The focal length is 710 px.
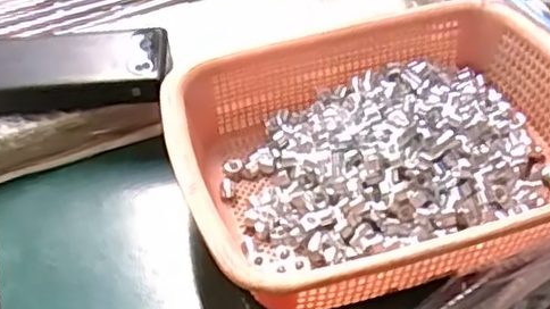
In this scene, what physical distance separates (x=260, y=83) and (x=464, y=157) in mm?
160

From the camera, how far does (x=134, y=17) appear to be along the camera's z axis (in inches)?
24.72

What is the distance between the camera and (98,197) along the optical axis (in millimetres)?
539

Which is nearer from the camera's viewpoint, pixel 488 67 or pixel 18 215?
pixel 18 215

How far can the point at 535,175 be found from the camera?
0.52 m

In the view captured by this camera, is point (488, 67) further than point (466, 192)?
Yes

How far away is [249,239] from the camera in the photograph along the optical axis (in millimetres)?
490

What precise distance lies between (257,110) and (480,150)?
0.17 metres

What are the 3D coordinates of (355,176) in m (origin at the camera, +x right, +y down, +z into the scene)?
(0.054, 0.015, 0.484)

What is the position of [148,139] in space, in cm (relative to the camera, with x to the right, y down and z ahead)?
(-10.3, -1.2, 57.6)

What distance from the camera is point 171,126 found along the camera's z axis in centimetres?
47.5

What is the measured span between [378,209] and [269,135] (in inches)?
4.66

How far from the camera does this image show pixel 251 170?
0.53 metres

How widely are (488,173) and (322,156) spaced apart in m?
0.12

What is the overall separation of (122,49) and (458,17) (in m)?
0.27

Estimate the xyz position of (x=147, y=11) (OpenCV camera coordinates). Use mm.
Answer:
(-114, -127, 633)

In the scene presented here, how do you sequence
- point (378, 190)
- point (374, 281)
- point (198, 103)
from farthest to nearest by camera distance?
point (198, 103), point (378, 190), point (374, 281)

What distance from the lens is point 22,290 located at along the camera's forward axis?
484 millimetres

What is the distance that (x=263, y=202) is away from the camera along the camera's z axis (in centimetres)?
50.5

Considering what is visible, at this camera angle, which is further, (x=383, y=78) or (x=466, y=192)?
(x=383, y=78)

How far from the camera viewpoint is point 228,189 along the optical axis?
51.8 centimetres

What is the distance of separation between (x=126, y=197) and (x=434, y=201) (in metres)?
0.23

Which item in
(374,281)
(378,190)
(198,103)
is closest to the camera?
(374,281)
